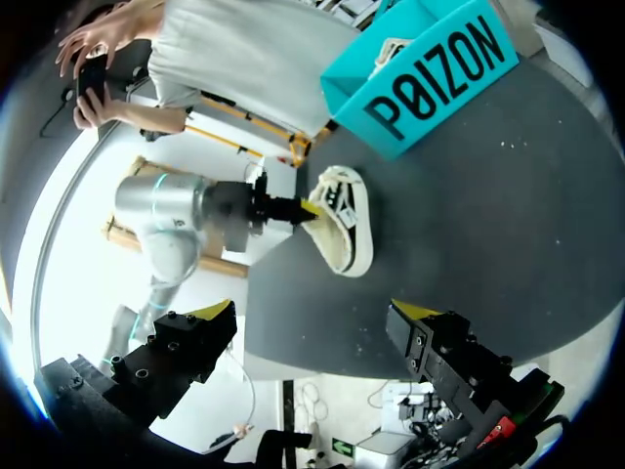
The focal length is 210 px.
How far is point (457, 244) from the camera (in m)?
0.230
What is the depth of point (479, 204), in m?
0.213
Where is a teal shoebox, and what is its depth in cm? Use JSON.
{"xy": [378, 107], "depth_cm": 28.0}
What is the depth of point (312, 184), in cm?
64.0
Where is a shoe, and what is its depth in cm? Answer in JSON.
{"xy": [342, 230], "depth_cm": 35.0}
